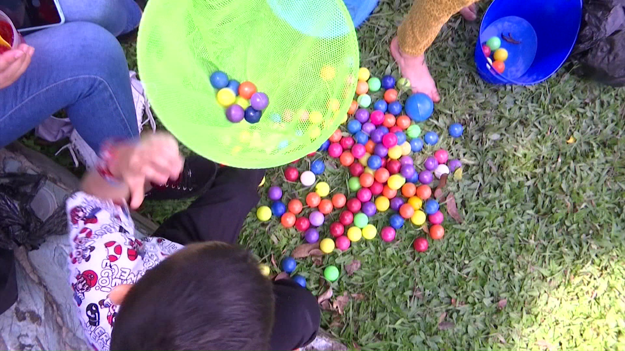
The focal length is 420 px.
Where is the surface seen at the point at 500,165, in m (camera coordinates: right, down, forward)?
(0.84, -0.05, 1.86)

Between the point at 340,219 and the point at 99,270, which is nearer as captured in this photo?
the point at 99,270

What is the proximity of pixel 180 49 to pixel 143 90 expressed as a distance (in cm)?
33

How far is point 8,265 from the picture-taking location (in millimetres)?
1187

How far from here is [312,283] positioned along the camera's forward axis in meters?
1.70

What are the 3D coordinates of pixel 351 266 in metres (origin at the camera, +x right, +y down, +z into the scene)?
(0.16, 0.38, 1.73)

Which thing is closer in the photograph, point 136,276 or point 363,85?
point 136,276

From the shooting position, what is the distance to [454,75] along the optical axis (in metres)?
1.87

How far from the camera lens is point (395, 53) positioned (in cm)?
182

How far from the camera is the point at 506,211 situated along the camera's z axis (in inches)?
72.2

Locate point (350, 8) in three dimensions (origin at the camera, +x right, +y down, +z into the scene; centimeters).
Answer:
(15, -64, 161)

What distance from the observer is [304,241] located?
1.74 m

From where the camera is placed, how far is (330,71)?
1372 mm

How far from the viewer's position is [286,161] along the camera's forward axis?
1294 mm

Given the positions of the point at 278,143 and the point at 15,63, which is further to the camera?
the point at 278,143

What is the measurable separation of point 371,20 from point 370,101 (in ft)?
1.25

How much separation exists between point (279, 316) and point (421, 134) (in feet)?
3.24

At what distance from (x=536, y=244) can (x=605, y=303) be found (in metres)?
0.38

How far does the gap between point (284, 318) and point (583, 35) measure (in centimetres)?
161

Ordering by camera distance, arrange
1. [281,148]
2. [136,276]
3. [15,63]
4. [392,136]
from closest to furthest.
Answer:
1. [15,63]
2. [136,276]
3. [281,148]
4. [392,136]

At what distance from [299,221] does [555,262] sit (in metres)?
1.13

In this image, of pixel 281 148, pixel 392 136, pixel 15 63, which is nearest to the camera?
pixel 15 63

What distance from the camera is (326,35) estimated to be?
4.46ft
